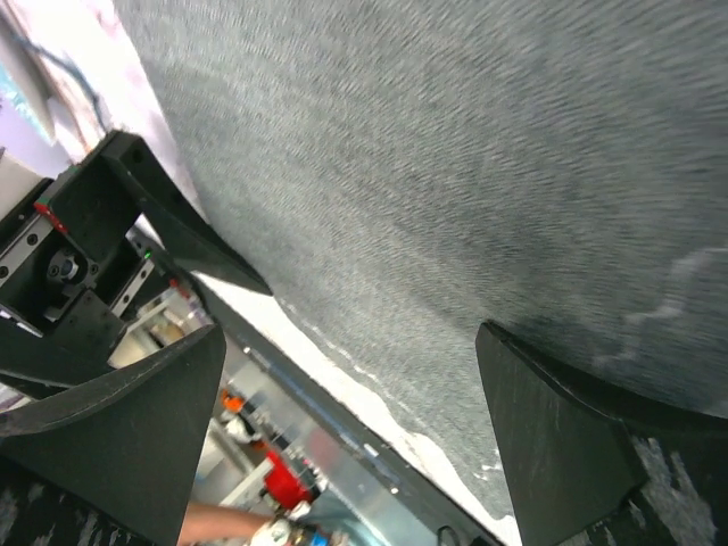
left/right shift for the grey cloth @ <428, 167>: Right by 2.3 cm
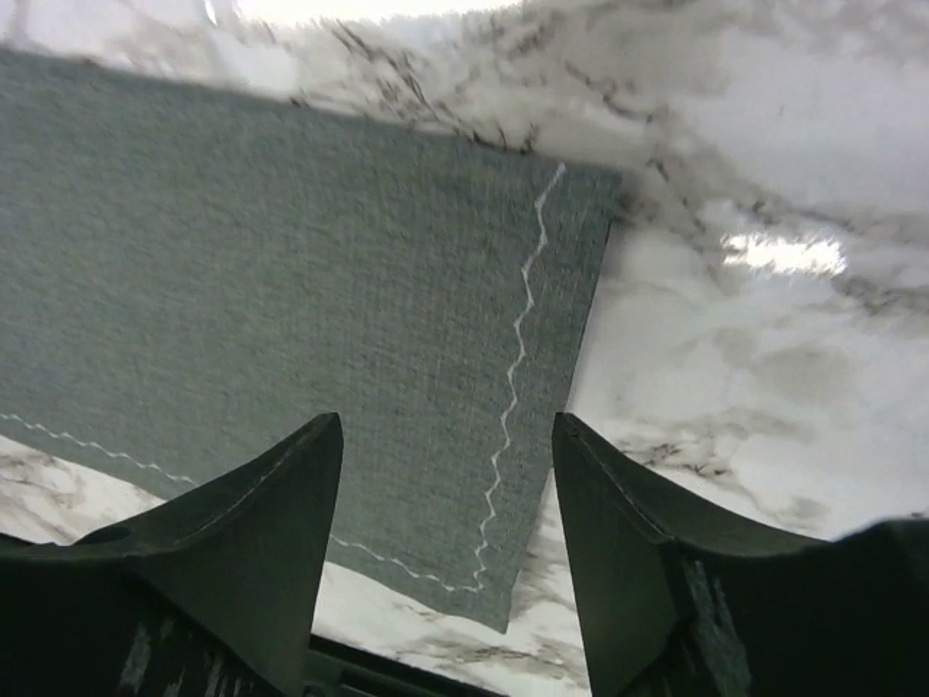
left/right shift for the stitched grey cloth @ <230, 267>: Left by 9.7 cm
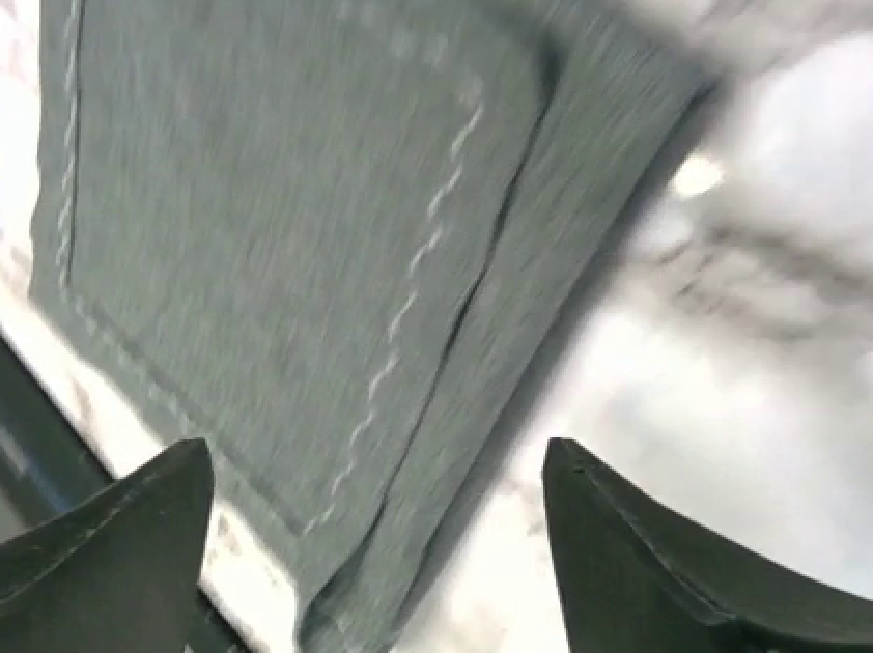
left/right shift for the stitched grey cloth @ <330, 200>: Left by 1.7 cm
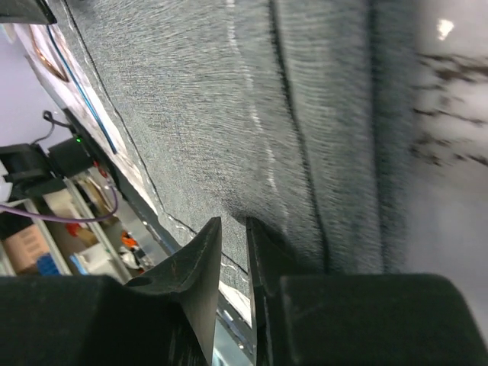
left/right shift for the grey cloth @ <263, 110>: Right by 1.1 cm
